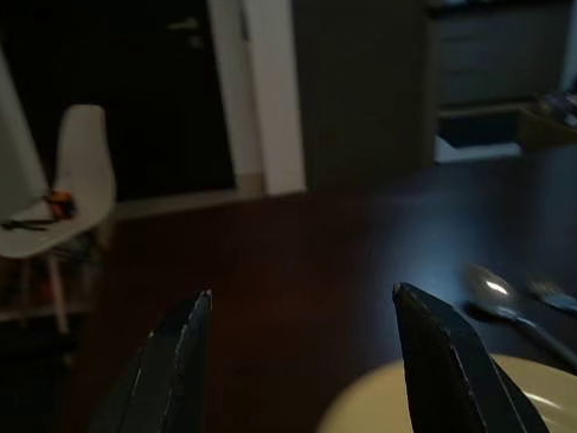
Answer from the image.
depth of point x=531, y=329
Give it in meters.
0.351 meters
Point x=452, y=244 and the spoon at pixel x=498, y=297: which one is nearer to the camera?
The spoon at pixel x=498, y=297
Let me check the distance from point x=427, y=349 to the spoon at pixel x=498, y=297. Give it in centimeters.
33.3 centimeters
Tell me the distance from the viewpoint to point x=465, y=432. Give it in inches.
2.9 inches
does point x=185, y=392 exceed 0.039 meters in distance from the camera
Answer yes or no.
Yes
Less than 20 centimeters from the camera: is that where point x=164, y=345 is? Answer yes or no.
Yes
